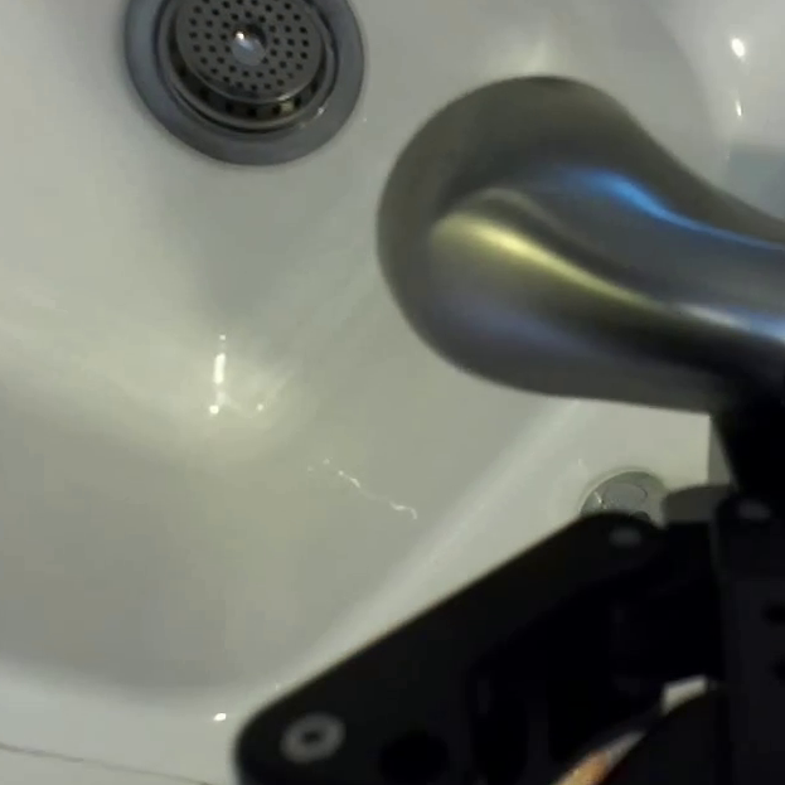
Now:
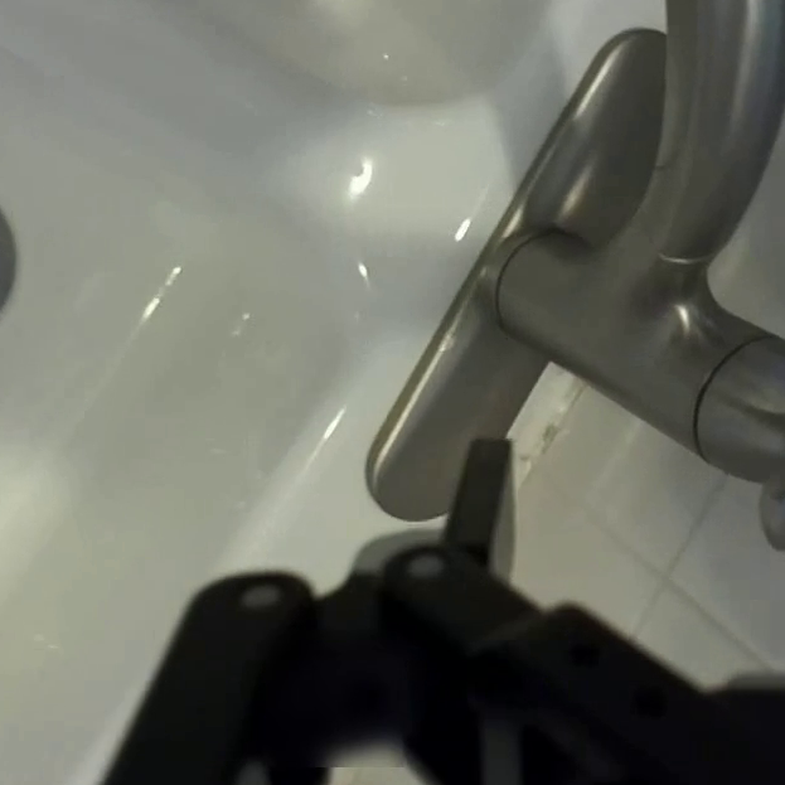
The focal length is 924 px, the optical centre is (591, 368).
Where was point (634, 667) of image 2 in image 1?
on the gripper
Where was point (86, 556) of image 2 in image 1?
[389, 386]
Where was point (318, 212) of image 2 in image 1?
[712, 40]
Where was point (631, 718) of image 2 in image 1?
on the gripper
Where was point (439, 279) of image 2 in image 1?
out of view
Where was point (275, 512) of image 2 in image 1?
hidden
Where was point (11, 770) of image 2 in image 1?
[311, 577]
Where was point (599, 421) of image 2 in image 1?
out of view
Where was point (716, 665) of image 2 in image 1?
out of view
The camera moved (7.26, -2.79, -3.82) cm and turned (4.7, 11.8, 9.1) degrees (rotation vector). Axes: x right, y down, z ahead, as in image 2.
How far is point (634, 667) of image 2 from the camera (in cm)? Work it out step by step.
In image 1: it moves with the camera, so can't triangulate
Depth by eye ≈ 8.9 cm
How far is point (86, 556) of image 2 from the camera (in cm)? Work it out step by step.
In image 1: (389, 386)
Lens distortion: small
With the camera's turn undone = (389, 386) rotated by (-4.7, -11.8, -9.1) degrees = (188, 516)
Parallax in x = 188 − 86 = 102 px
Pixels from centre = 188 − 591 = -403 px
Depth = (focal length × move right − pixels from centre × move ahead) / parallax = (924 × 7.26 − (-403) × (-3.82)) / 102 = (6708.24 − 1539.46) / 102 = 5168.78 / 102 = 50.7 cm
